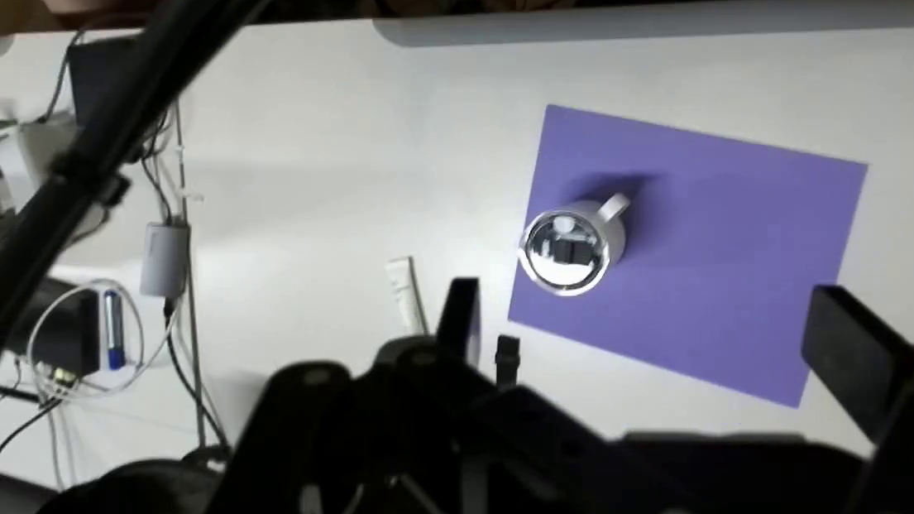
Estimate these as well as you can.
Next: overall length of the grey adapter. Use m. Leave out the unit. Answer: 0.102
What distance separates the lid from the camera? Use m. Leave out the unit. Answer: 0.586
Work out how far the sheet is from the camera's viewpoint. Use m. Leave out the unit. Answer: 0.627
